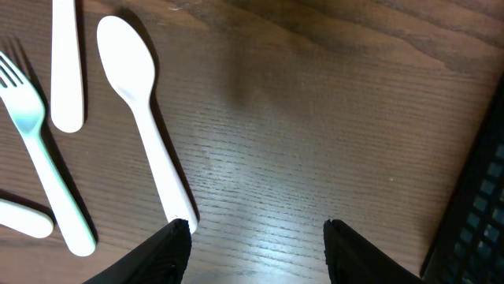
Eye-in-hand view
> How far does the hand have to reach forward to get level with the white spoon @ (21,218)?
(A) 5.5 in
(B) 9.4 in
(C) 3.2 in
(C)
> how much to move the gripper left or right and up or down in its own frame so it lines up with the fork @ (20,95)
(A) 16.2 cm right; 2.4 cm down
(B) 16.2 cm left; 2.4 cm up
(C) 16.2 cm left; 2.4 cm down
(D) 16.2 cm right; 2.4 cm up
(B)
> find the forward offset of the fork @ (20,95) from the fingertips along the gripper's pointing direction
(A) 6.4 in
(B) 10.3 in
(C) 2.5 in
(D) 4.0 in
(D)
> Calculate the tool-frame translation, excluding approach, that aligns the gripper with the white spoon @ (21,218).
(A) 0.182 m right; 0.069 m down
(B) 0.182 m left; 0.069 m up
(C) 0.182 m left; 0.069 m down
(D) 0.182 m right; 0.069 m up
(C)
